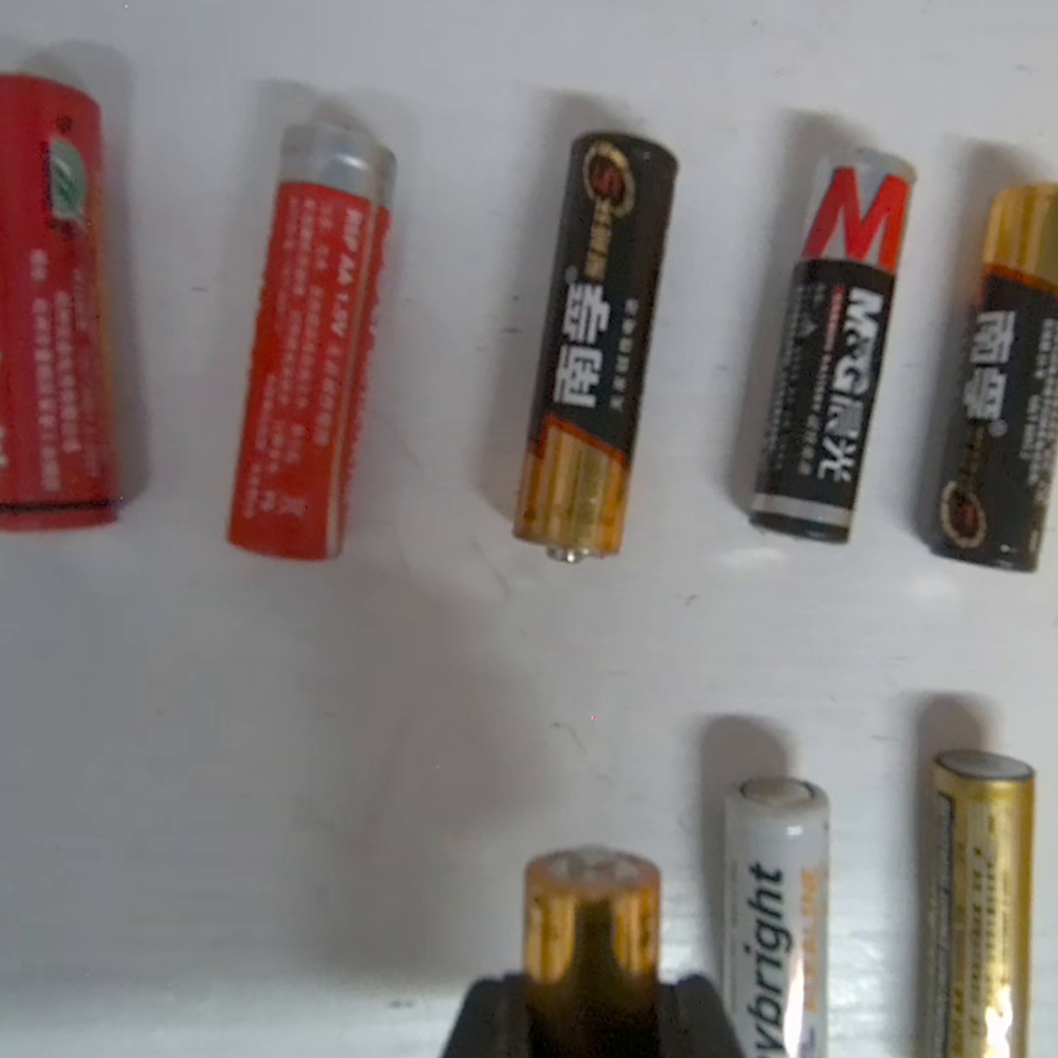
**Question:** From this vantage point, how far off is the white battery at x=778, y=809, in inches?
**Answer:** The depth is 4.6 in.

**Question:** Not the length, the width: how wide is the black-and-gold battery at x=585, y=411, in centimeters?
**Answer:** The black-and-gold battery at x=585, y=411: about 1.2 cm.

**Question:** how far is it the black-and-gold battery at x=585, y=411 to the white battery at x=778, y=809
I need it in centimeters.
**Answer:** About 5.5 cm apart.

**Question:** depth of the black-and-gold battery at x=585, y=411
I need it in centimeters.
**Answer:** Somewhere near 10.7 cm.

